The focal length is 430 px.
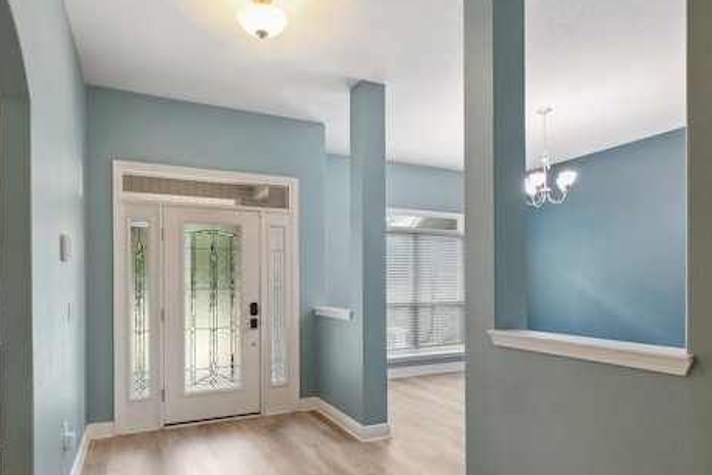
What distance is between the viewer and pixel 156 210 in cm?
370

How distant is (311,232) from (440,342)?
9.59 feet

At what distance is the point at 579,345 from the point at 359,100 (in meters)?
2.70

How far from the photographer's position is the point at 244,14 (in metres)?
2.49

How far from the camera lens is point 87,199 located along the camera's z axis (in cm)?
346

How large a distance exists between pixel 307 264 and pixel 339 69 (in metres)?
1.83

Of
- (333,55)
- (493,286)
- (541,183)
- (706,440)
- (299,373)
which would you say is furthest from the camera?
(541,183)

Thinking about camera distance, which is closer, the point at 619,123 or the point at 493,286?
the point at 493,286

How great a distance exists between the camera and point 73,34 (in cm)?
289

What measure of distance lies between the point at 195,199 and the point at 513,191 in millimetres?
2799

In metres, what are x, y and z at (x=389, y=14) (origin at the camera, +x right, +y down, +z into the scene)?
(0.19, -1.40, 2.87)

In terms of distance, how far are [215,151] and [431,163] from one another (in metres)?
3.27

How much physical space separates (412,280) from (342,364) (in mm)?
2553

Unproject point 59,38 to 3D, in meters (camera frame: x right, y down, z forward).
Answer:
(-1.67, -1.11, 2.37)

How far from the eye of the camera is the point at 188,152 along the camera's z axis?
389cm

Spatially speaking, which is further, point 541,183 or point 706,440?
point 541,183

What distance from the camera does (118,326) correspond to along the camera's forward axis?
3.45m

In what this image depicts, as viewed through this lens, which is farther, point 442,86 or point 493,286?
point 442,86

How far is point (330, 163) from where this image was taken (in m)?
5.61

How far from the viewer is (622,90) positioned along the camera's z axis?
4147 mm

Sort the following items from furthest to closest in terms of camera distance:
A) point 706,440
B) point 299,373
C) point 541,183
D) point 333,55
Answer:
point 541,183 → point 299,373 → point 333,55 → point 706,440

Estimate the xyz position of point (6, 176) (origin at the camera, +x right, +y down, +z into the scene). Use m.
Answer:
(-1.34, -0.23, 1.56)

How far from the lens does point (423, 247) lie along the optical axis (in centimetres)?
622
